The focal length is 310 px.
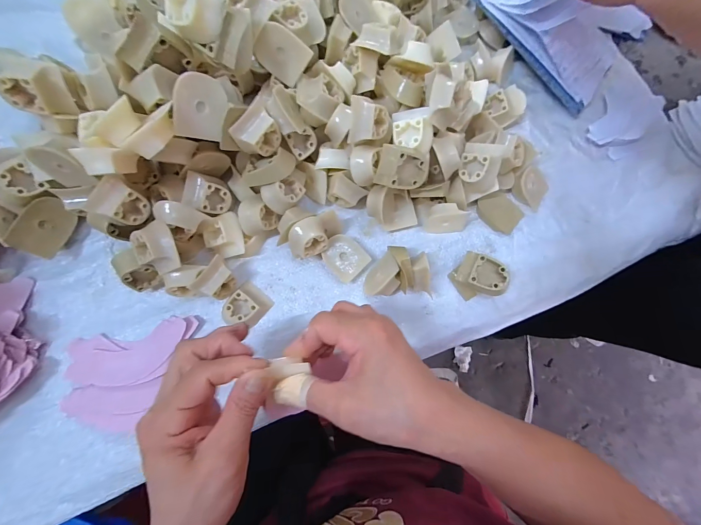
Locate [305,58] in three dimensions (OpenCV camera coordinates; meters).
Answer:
(-0.043, -0.195, 0.295)

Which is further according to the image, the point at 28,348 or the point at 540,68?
the point at 540,68

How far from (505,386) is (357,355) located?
3.385ft

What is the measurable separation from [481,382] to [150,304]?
1.004 meters

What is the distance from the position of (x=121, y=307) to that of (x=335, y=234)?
0.240m

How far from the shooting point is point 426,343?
351 mm

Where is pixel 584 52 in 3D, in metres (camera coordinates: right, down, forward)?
(0.328, -0.295, 0.434)

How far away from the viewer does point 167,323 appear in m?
0.321

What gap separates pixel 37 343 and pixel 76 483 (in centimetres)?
13.9

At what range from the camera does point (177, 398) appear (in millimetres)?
190

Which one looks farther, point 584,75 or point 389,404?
point 584,75

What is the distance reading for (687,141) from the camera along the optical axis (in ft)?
1.423

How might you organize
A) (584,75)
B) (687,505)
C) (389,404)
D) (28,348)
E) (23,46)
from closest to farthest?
(389,404)
(28,348)
(23,46)
(584,75)
(687,505)

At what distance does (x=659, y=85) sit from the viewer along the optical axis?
0.457 m

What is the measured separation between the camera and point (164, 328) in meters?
0.320

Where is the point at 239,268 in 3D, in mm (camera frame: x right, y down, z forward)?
(-126, 7, 349)

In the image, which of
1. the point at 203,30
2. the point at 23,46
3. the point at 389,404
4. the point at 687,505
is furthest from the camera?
the point at 687,505

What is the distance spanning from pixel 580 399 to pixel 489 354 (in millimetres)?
343

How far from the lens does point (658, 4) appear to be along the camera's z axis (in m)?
0.255

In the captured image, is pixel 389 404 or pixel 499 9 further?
pixel 499 9

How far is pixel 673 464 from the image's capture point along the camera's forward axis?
1059 millimetres

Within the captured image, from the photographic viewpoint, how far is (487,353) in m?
1.045

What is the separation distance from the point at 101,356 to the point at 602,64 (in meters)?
0.740
